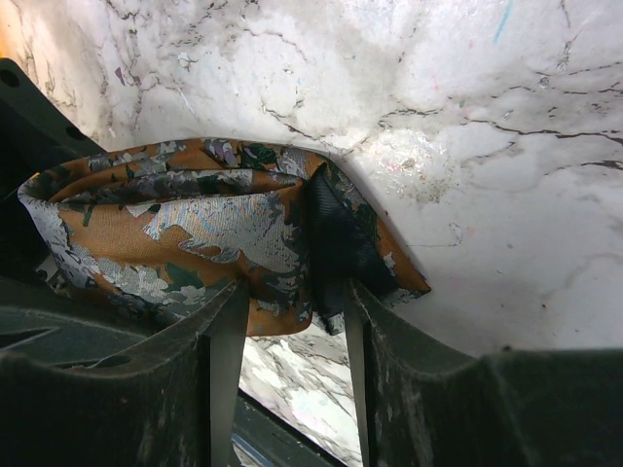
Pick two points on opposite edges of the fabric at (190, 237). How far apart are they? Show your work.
Physical size ≈ 12.9 cm
Endpoints: (43, 237), (391, 237)
Size in pixels = 391 - 43 = 348 px
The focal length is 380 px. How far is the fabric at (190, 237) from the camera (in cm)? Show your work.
Distance = focal length × physical size / size in pixels = 380 × 12.9 / 348 = 14.1 cm
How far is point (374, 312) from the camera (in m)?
0.10
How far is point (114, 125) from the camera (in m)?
0.23
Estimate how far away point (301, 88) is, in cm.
12.8
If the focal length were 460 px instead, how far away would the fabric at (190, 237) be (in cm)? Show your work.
Distance = focal length × physical size / size in pixels = 460 × 12.9 / 348 = 17.1 cm
